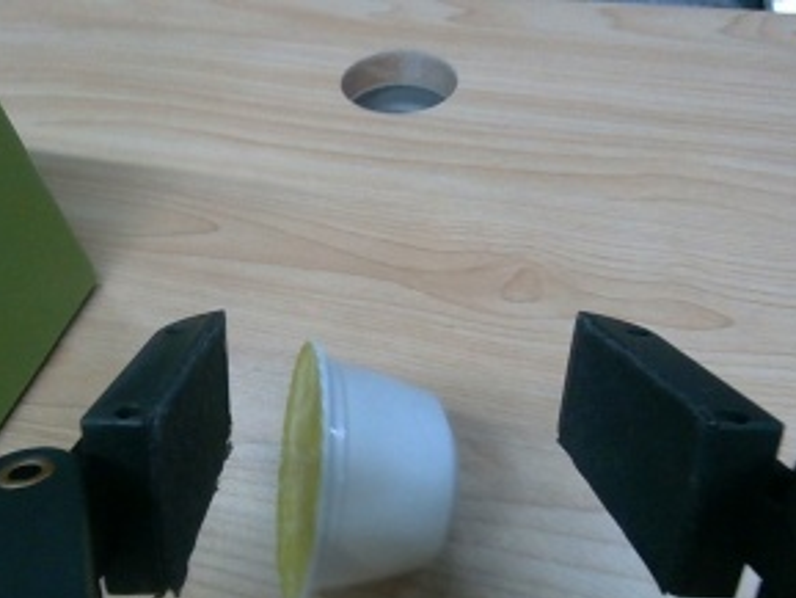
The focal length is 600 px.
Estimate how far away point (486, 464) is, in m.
0.150
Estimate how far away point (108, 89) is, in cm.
27.5
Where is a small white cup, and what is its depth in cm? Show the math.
Pixel: (370, 447)
Edge pixels: (356, 583), (378, 375)
Size in pixels = √((378 − 356)² + (583 − 375)²) = 209 px
Actual size ≈ 4.1 cm
Depth = focal length × actual size / size in pixels = 600 × 4.1 / 209 = 11.8 cm
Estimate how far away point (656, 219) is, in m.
0.198
